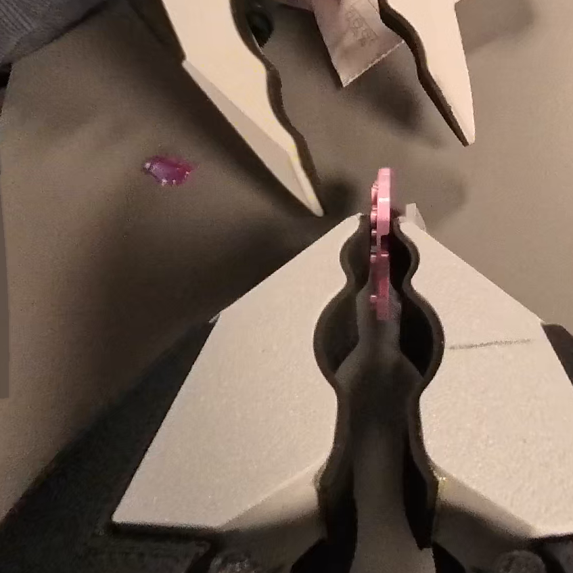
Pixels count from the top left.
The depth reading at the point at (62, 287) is 25.4cm.
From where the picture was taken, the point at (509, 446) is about 7.0cm away.
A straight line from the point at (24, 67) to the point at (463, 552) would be 36.9cm long.
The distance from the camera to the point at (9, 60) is 35.8cm.
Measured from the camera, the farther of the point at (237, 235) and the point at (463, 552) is the point at (237, 235).
